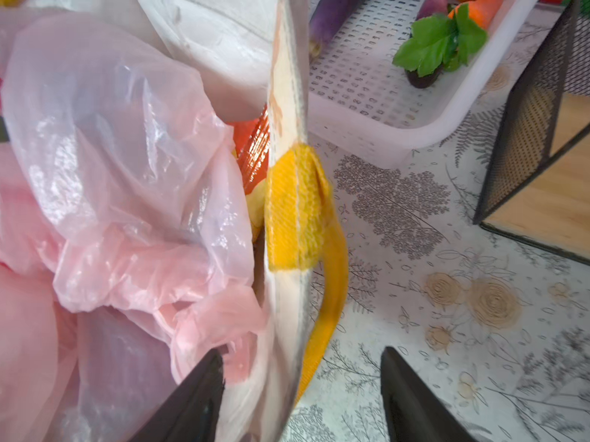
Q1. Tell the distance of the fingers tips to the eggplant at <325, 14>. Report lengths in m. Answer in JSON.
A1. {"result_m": 0.373}

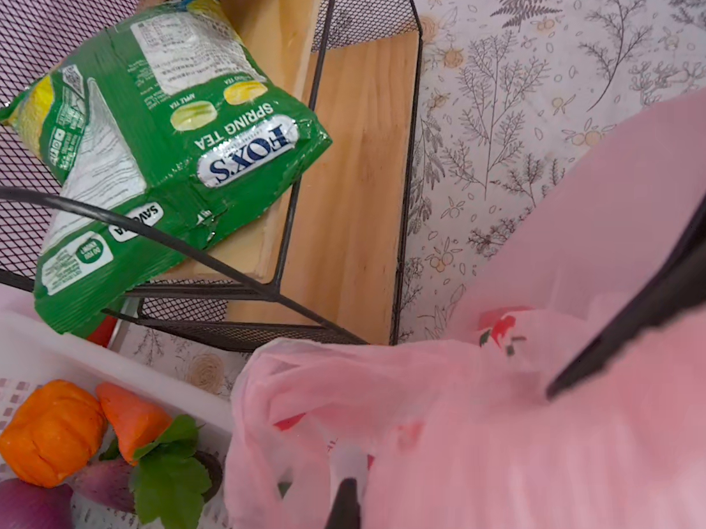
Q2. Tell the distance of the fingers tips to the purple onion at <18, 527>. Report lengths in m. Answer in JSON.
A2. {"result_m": 0.366}

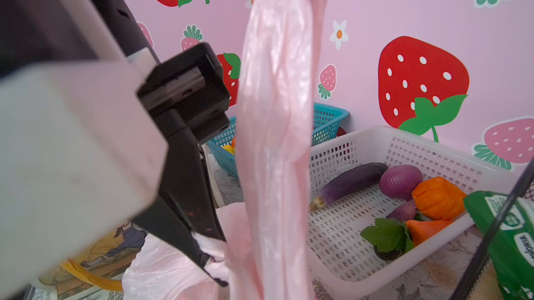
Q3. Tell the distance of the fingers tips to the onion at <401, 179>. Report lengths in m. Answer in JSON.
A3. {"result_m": 0.426}

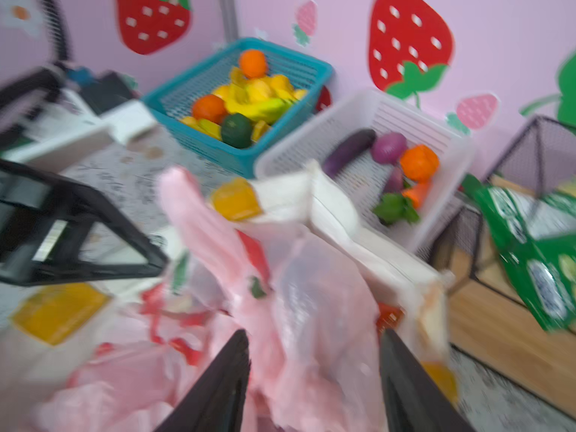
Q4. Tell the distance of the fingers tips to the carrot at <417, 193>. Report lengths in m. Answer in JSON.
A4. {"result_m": 0.400}

